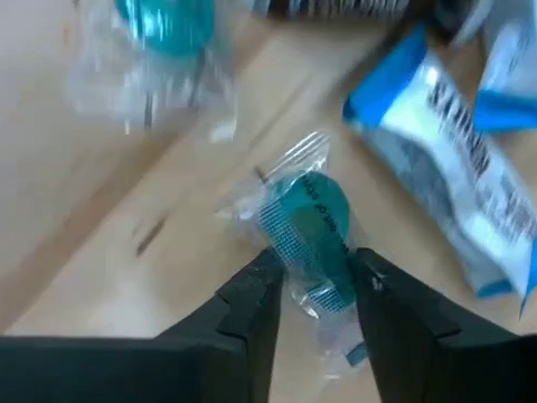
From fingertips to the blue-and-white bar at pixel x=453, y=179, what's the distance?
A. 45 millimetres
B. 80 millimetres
A
